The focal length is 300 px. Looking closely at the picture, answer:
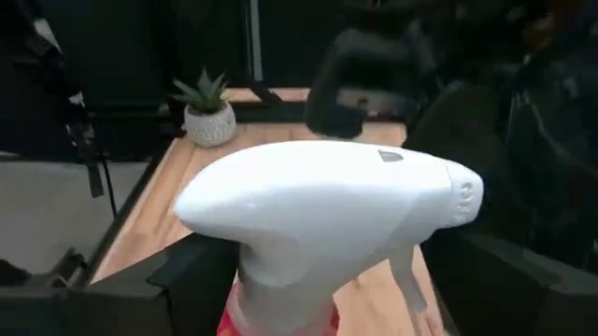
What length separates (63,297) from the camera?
36 mm

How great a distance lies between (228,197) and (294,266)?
0.089 feet

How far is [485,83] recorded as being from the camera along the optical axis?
147 mm

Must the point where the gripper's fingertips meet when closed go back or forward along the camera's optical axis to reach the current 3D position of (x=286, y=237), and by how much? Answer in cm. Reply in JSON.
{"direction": "back", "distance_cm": 3.2}

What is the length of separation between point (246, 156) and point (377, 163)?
0.110 feet

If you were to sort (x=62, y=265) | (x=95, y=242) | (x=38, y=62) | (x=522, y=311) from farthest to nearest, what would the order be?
(x=38, y=62) → (x=95, y=242) → (x=62, y=265) → (x=522, y=311)

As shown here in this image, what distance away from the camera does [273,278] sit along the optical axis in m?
0.088

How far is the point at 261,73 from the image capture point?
1419 millimetres

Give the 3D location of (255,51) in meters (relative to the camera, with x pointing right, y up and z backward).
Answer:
(-0.202, 0.534, -1.358)

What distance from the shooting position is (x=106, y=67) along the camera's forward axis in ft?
1.967

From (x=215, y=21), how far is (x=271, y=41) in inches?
9.65

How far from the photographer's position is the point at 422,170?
3.08 inches

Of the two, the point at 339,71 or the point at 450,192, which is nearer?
the point at 450,192

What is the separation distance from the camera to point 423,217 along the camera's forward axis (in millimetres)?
78

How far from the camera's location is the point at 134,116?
63.8 cm

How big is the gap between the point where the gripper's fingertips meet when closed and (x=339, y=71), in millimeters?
74

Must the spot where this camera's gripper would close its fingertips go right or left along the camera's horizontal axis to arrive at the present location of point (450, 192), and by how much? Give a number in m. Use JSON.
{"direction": "right", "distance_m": 0.029}

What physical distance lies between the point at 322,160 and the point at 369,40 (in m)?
0.086

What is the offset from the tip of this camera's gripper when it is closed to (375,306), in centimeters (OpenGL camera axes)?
(7.2, -13.1, -22.2)

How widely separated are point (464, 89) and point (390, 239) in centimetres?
10.5

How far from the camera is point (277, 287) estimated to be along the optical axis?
0.089 m

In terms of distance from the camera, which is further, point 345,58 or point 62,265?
point 62,265

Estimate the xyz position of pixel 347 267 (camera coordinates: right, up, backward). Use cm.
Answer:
(1.3, -2.7, -8.3)

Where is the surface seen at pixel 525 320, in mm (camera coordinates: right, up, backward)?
(47, -31, -62)

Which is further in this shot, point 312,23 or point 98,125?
point 312,23

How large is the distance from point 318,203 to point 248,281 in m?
0.039

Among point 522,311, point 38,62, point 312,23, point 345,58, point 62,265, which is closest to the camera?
point 522,311
